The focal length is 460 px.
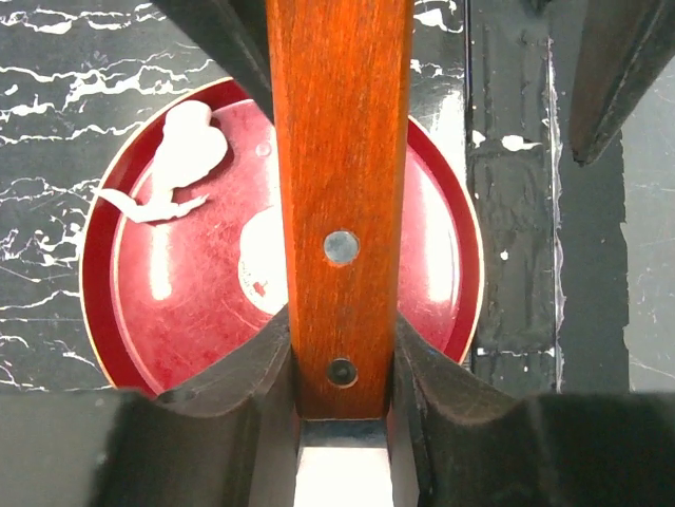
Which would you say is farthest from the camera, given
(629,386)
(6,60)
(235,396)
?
(6,60)

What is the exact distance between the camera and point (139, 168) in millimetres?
368

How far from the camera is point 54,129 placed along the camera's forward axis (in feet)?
1.257

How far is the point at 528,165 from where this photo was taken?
0.360 metres

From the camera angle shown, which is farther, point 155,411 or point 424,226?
point 424,226

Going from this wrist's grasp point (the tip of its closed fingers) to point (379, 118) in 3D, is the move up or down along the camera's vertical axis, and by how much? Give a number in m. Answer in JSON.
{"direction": "up", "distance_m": 0.043}

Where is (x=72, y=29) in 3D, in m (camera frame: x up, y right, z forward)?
(0.189, -0.223, 0.388)

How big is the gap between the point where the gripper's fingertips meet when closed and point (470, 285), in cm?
21.3

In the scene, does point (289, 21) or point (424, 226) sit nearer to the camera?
point (289, 21)

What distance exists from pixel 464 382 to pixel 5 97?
456 millimetres

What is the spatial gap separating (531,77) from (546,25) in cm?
4.5

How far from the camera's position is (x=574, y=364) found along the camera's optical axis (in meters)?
0.346

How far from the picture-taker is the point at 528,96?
363 mm

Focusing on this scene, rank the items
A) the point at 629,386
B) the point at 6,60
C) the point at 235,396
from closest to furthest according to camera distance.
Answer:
the point at 235,396, the point at 629,386, the point at 6,60

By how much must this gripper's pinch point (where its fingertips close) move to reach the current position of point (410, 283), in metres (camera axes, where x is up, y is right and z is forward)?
(-0.004, 0.055, 0.205)

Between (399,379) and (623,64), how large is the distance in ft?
0.237

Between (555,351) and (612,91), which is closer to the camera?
(612,91)

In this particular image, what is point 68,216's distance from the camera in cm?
37.8

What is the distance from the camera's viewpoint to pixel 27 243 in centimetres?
37.9

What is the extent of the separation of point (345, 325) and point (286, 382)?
0.056 feet

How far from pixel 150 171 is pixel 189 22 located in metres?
0.311

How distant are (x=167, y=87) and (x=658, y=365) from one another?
451 mm

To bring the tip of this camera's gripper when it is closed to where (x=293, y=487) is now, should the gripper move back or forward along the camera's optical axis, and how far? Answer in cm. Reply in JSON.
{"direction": "back", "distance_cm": 4.4}

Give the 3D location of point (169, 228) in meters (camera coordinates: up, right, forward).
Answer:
(0.020, -0.134, 0.368)

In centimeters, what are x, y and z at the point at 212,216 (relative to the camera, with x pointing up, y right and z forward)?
(3.0, -9.9, 36.6)

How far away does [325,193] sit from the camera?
0.087 m

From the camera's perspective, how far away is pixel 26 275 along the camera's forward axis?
37.7 cm
